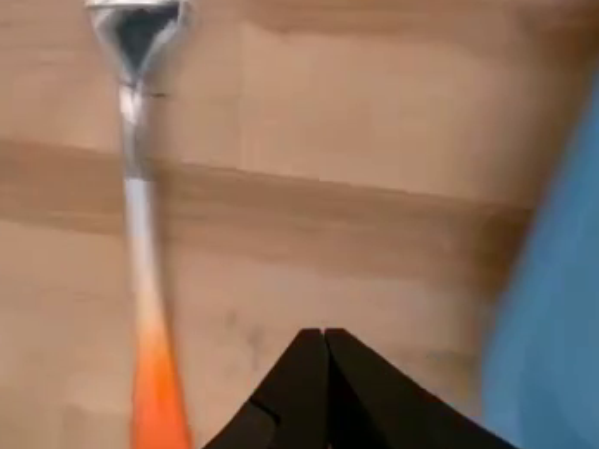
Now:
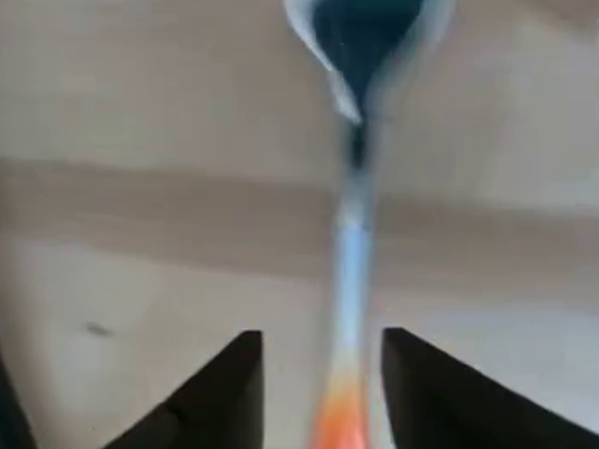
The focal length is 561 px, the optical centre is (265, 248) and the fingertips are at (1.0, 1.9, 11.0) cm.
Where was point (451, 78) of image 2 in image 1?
[201, 66]
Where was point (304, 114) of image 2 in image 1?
[99, 92]
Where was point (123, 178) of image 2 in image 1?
out of view
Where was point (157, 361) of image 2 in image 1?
[2, 320]
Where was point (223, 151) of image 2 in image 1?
[43, 121]
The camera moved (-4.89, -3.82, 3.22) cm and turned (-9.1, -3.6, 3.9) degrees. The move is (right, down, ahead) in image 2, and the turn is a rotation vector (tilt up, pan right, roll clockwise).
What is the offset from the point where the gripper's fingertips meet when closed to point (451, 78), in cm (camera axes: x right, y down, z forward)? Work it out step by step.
Same point in image 1: (201, 66)
Lens distortion: small
Without the rotation = (201, 66) rotated by (9.1, 3.6, -3.9) degrees = (217, -33)
Parallax in x = 217 - 451 = -234 px
Pixels from centre = 217 - 265 = -48 px
Depth = (focal length · move right - pixels from centre · move ahead) / parallax = (561 · (-4.89) - (-48) · 3.22) / (-234) = (-2743.29 - (-154.56)) / (-234) = -2588.73 / (-234) = 11.1 cm
Right of the camera = (x - centre x) · depth / focal length = (451 - 265) · 11.1 / 561 = 3.7 cm
Down from the camera = (y - centre y) · depth / focal length = (78 - 248) · 11.1 / 561 = -3.4 cm
From the fingertips = (right, down, depth) - fingertips = (3.7, -3.4, 11.1) - (1.0, 1.9, 11.0) = (2.7, -5.3, 0.1) cm
Would closing now pinch that exact spot? no
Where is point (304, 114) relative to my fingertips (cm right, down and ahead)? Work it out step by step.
Same point in image 1: (99, 92)
Lens distortion: small
Without the rotation = (99, 92) rotated by (9.1, 3.6, -3.9) degrees = (115, 6)
Parallax in x = 115 - 304 = -189 px
Pixels from centre = 115 - 265 = -150 px
Depth = (focal length · move right - pixels from centre · move ahead) / parallax = (561 · (-4.89) - (-150) · 3.22) / (-189) = (-2743.29 - (-483)) / (-189) = -2260.29 / (-189) = 12.0 cm
Right of the camera = (x - centre x) · depth / focal length = (304 - 265) · 12.0 / 561 = 0.8 cm
Down from the camera = (y - centre y) · depth / focal length = (114 - 248) · 12.0 / 561 = -2.9 cm
From the fingertips = (right, down, depth) - fingertips = (0.8, -2.9, 12.0) - (1.0, 1.9, 11.0) = (-0.2, -4.8, 1.0) cm
Would closing now pinch that exact spot? no
